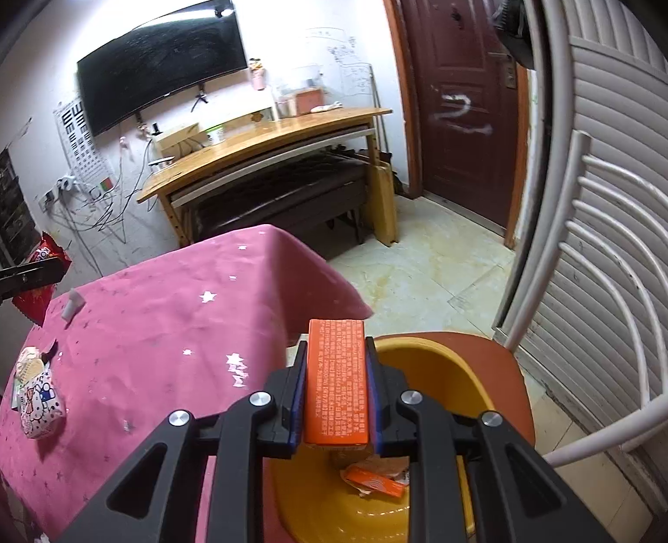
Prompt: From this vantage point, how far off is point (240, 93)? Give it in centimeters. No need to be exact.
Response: Around 125 centimeters.

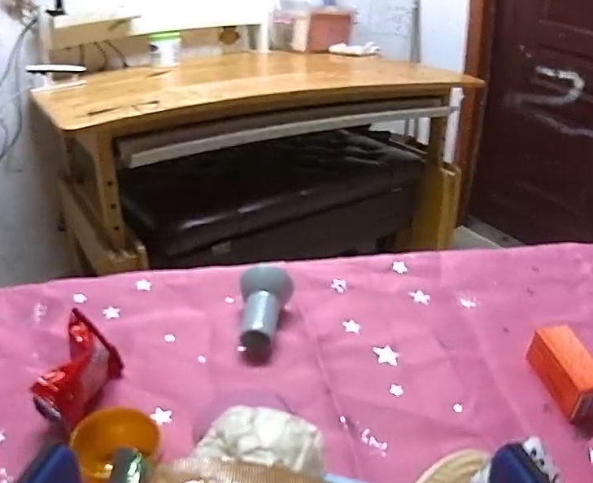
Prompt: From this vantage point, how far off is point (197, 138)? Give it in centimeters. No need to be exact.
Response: Around 95 centimeters.

